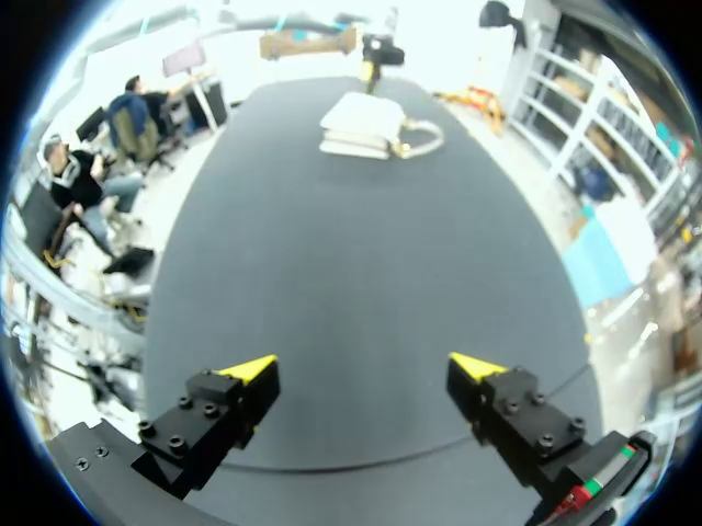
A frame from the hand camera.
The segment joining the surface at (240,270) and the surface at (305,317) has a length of 109 mm.
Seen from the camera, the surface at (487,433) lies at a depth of 62 mm.
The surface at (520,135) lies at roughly 2440 mm from the camera.
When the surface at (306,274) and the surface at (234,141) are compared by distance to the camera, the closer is the surface at (306,274).
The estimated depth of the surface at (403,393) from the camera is 218 mm.
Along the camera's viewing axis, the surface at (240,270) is 271 mm out.
